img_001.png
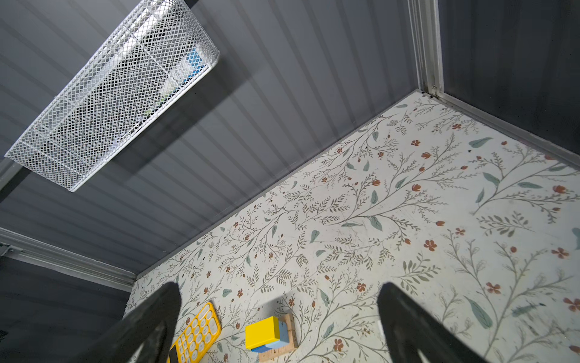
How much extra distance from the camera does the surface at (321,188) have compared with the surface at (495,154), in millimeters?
173 millimetres
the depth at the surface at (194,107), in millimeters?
480 millimetres
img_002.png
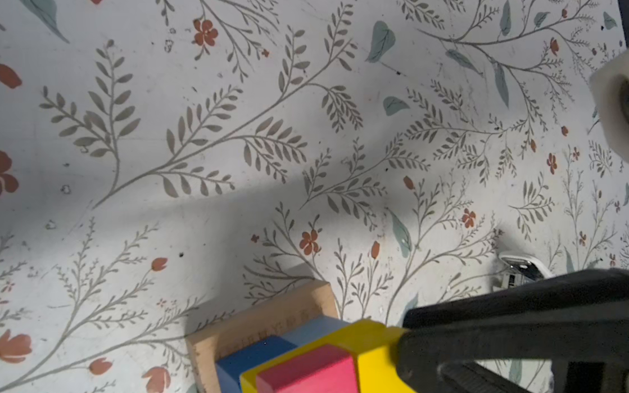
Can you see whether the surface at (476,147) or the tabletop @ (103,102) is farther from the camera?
The surface at (476,147)
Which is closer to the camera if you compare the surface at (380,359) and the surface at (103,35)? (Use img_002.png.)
The surface at (380,359)
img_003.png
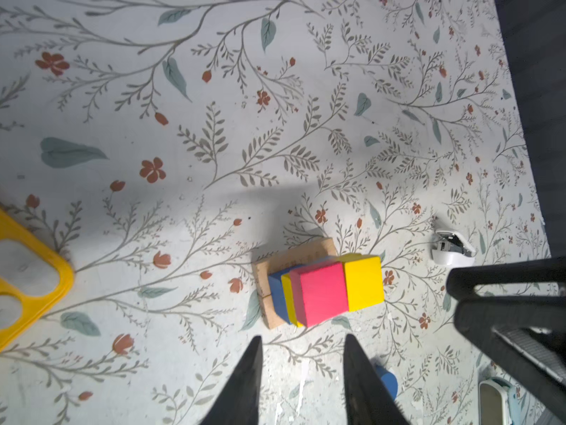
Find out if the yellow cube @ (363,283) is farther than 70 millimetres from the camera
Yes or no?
Yes
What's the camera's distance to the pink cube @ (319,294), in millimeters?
139 millimetres
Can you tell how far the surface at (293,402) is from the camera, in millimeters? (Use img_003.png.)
204 millimetres
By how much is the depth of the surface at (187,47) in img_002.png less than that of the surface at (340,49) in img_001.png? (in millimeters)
280 millimetres
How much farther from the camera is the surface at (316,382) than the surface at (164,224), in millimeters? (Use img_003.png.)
33 millimetres
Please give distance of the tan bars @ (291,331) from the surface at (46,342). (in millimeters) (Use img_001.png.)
732 millimetres
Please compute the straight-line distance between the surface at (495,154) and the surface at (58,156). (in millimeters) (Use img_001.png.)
782 millimetres
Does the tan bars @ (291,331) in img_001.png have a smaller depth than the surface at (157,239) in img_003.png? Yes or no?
No
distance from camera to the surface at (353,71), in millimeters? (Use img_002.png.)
237 millimetres
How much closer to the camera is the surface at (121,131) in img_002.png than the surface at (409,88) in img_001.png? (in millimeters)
388 millimetres
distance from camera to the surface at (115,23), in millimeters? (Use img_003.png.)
180 millimetres
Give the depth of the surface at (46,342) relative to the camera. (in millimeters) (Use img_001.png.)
569 millimetres
